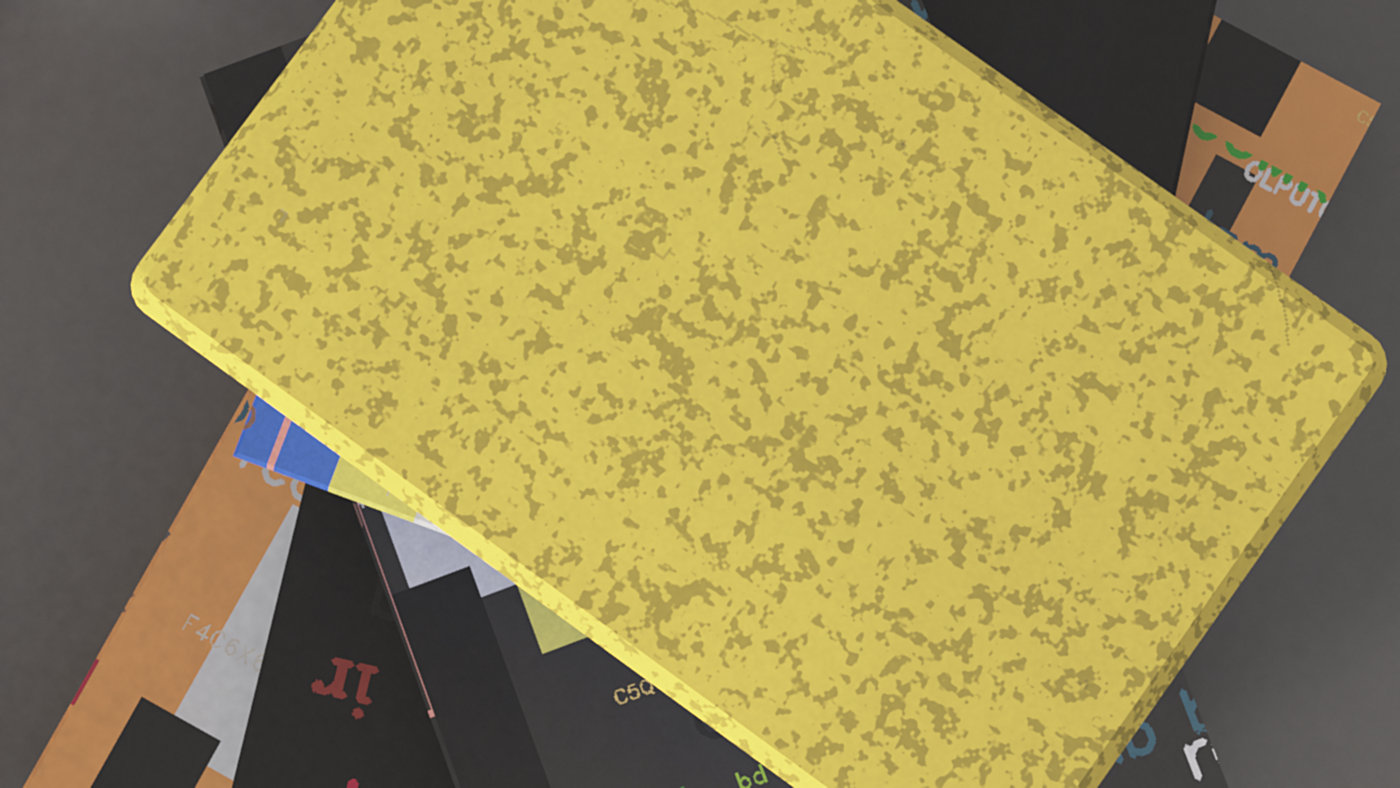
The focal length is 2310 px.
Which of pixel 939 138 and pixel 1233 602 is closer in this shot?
pixel 939 138

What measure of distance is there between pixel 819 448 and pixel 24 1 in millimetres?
282

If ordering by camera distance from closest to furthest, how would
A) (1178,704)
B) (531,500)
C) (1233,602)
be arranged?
(531,500) → (1178,704) → (1233,602)

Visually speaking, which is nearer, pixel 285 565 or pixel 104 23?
pixel 285 565

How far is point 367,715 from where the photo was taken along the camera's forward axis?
0.418 m

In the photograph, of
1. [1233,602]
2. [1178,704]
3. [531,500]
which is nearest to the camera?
[531,500]

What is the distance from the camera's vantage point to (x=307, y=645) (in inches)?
16.51

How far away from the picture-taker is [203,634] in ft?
1.422

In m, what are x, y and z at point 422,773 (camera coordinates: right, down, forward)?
(-0.050, 0.068, 0.417)

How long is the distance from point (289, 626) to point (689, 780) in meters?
0.079

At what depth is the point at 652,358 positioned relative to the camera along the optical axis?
9.18 inches

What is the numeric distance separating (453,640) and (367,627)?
0.076ft

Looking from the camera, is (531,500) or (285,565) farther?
(285,565)

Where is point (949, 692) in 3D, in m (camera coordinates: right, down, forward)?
(0.025, 0.030, 0.230)

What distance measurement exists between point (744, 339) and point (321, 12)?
9.77 inches

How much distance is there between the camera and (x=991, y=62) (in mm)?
427

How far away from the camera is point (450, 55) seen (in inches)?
9.29

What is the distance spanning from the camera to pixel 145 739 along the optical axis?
0.432 meters

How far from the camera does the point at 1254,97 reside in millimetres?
441

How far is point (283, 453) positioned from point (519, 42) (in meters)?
0.154

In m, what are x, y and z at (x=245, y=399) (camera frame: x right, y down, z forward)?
(-0.086, 0.001, 0.438)

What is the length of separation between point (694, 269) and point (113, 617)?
24.8 centimetres

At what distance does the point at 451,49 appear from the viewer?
236 mm
